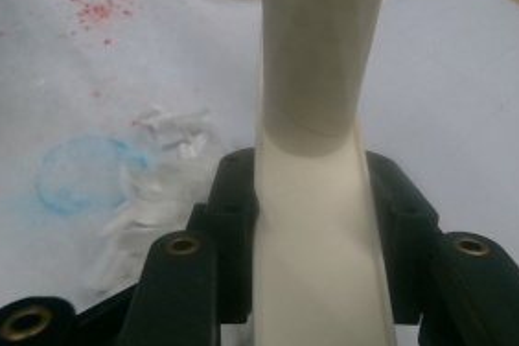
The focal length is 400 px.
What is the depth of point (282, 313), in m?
0.075
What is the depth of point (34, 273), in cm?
15.4
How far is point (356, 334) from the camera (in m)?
0.073
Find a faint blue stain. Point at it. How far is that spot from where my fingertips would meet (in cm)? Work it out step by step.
Where the fingertips would meet: at (303, 194), depth ≈ 11.2 cm
Faint blue stain: at (78, 175), depth ≈ 18.3 cm
Ahead = object depth - fingertip depth = 18.3 - 11.2 = 7.1 cm
Right of the fingertips ≈ -9.8 cm
Down from the fingertips ≈ -0.4 cm
Total distance = √(ahead² + right² + down²) = √(7.1² + (-9.8)² + (-0.4)²) = 12.1 cm
